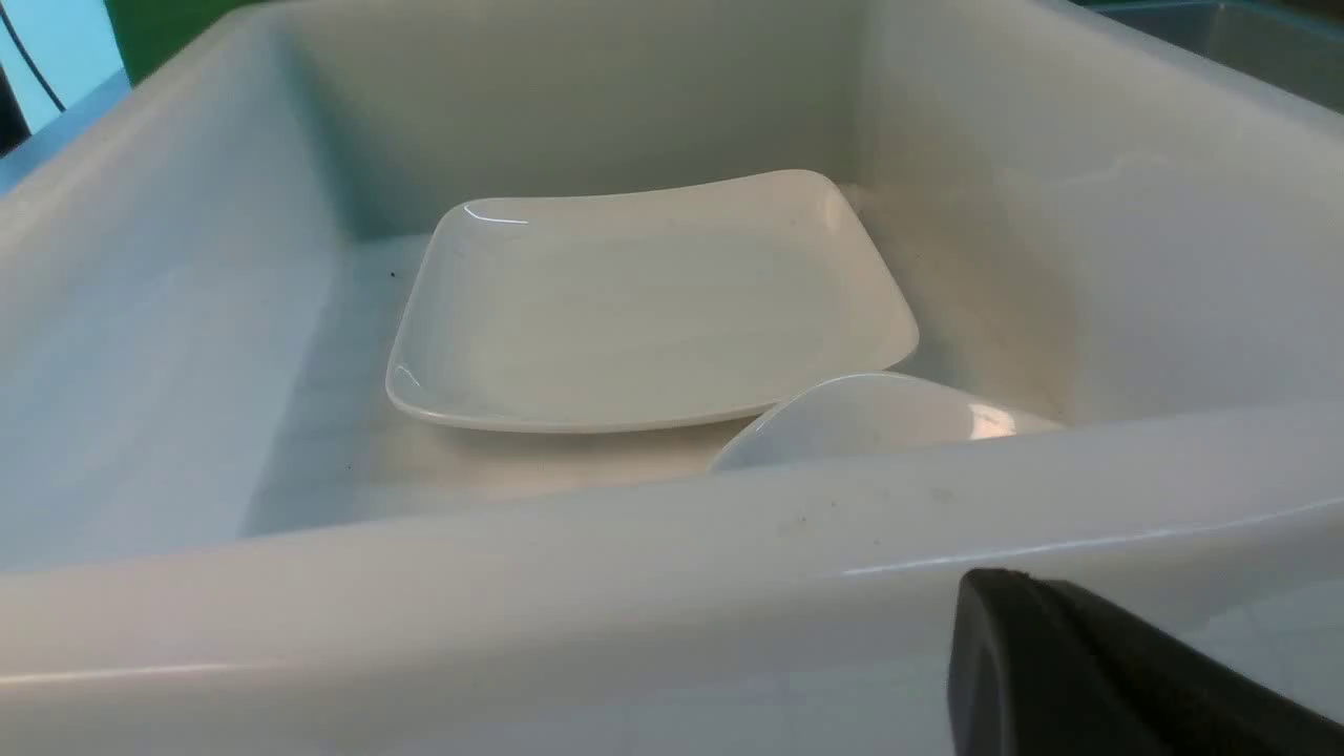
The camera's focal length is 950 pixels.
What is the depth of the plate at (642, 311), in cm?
44.5
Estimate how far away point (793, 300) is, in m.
0.463
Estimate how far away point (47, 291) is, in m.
0.267
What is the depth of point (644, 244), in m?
0.524
